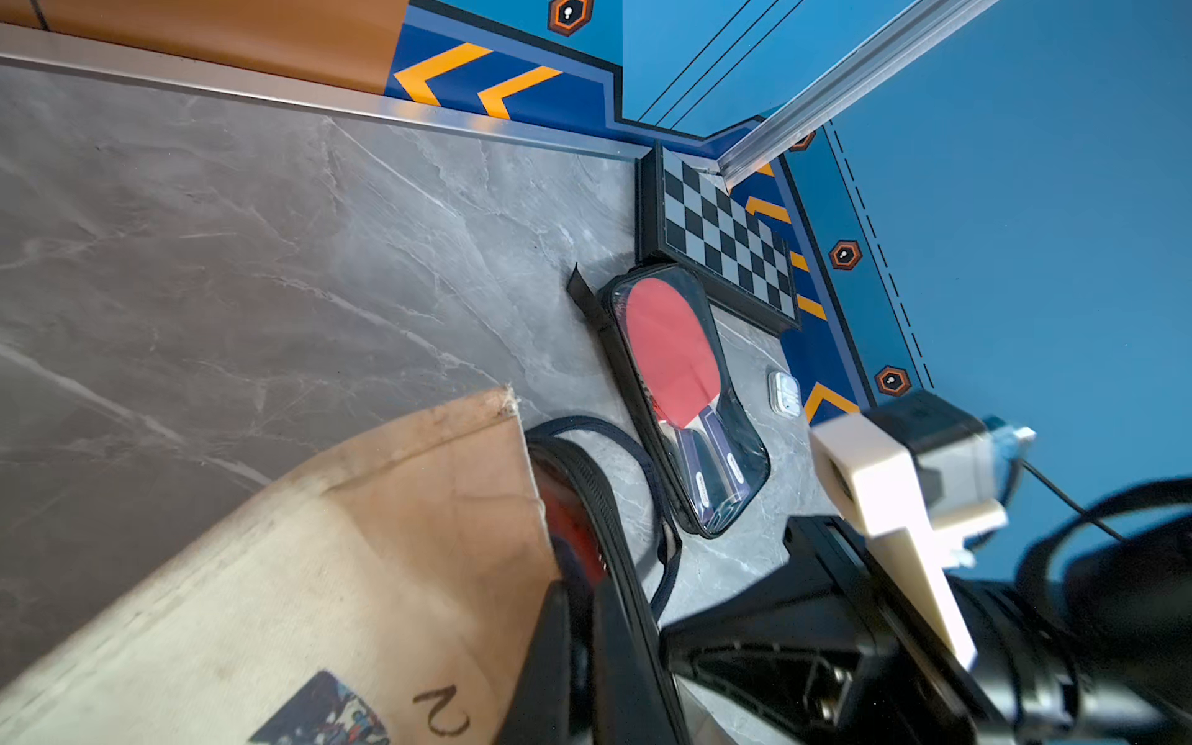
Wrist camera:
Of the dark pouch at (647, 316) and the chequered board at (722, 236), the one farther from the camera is the chequered board.
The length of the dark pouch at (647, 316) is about 11.2 in.
